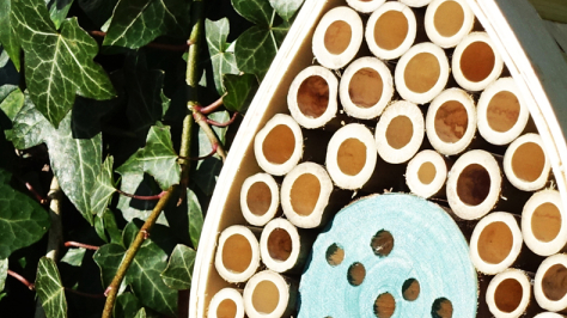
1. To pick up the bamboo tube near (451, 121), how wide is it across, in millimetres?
19mm
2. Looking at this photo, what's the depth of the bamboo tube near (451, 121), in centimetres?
57.0cm
